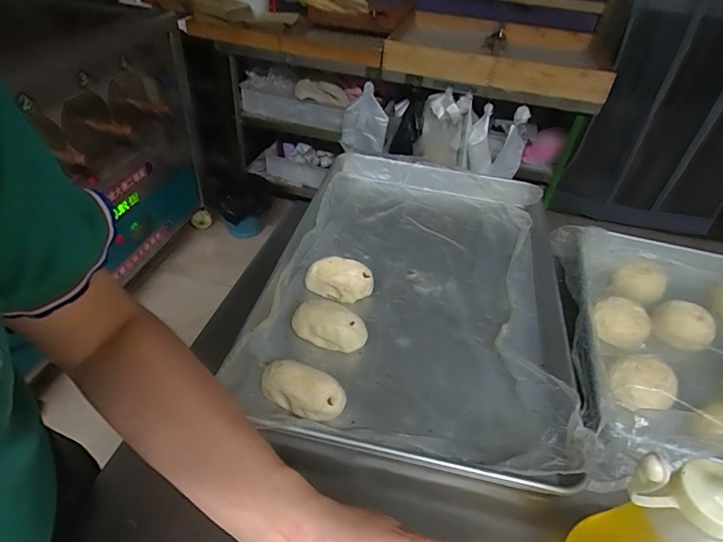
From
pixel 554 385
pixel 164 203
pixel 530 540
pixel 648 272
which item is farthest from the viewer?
pixel 164 203

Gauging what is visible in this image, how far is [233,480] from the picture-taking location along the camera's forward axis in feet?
0.994

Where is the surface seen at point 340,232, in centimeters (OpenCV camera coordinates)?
(-3.8, -6.9, 79.0)

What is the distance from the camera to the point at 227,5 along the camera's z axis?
1990 millimetres

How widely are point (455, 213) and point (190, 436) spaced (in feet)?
2.217

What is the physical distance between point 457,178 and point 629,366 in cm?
48.1

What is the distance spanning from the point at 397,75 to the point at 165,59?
3.132ft

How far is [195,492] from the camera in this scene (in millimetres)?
310

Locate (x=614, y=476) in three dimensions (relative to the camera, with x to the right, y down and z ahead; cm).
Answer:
(26.5, 21.6, 46.9)

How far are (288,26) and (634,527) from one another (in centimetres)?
226.4

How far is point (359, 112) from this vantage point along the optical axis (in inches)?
75.99

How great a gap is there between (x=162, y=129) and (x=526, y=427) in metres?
1.747

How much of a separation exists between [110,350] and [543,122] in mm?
1971

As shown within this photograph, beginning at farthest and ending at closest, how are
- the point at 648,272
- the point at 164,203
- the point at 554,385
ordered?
the point at 164,203 > the point at 648,272 > the point at 554,385

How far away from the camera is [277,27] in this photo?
2.077 m

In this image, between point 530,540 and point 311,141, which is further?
point 311,141

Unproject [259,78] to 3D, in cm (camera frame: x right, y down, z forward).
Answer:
(-50.0, -94.1, 219.1)

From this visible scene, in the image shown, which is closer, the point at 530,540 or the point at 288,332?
the point at 530,540

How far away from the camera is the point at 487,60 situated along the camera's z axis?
65.32 inches

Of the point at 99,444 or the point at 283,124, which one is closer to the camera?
the point at 99,444

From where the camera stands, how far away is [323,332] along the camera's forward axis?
0.577 meters

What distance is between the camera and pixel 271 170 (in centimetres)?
241.6

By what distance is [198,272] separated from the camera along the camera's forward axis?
2.119 meters
